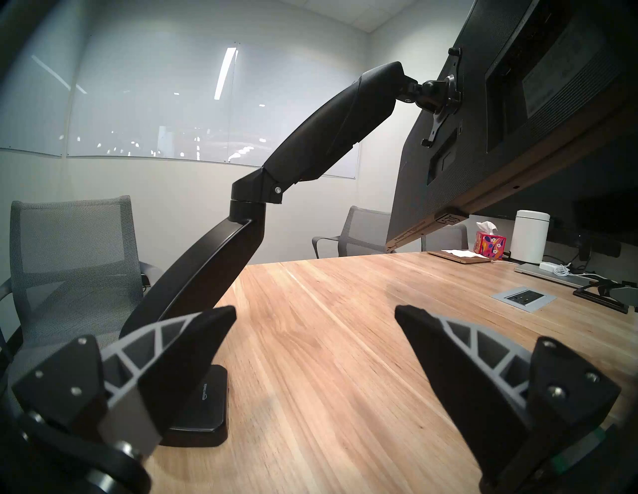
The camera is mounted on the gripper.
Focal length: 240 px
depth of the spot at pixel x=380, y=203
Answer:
The camera is 2679 millimeters from the spot at pixel x=380, y=203.
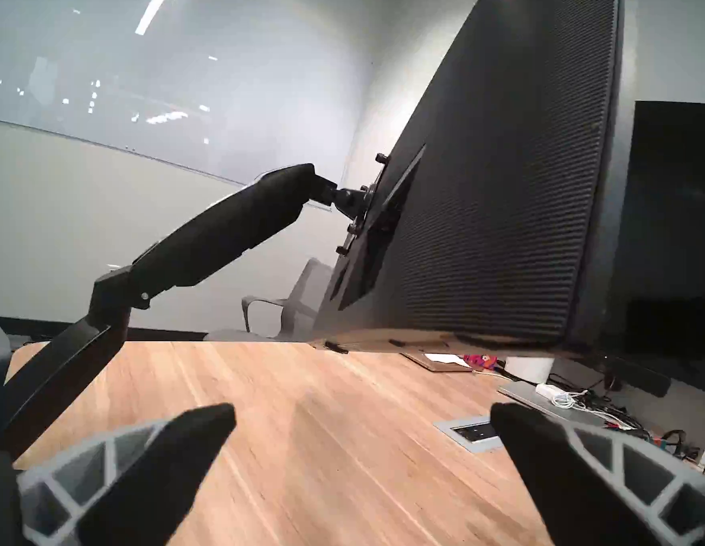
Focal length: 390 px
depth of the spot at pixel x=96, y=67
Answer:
The camera is 2024 millimeters from the spot at pixel x=96, y=67.
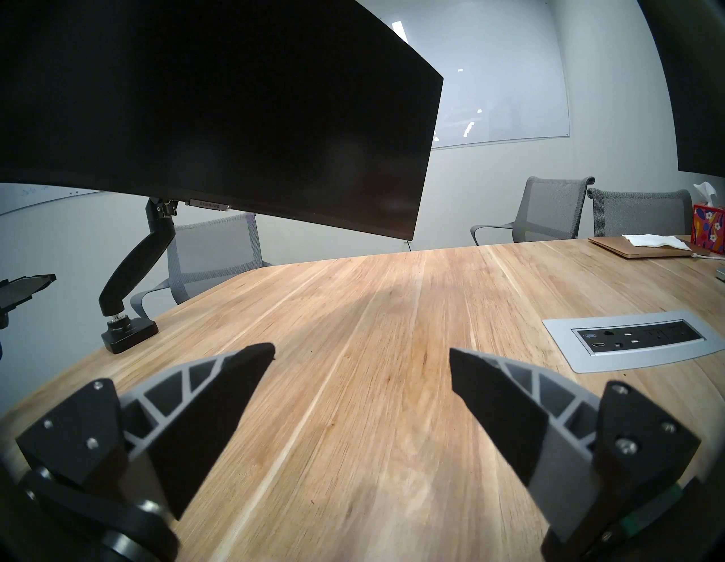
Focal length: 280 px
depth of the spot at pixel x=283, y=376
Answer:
The camera is 333 millimeters from the spot at pixel x=283, y=376.
